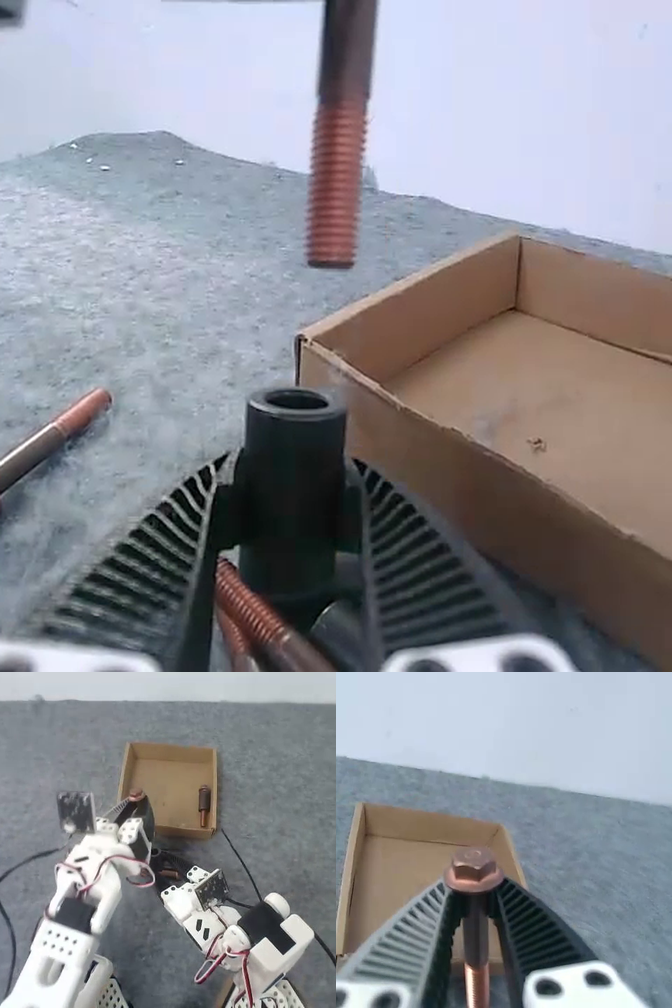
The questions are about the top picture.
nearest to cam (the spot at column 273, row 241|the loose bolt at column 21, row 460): The loose bolt at column 21, row 460.
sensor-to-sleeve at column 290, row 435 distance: 111mm.
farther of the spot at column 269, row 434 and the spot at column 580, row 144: The spot at column 580, row 144.
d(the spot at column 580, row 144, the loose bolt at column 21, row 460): 359mm.
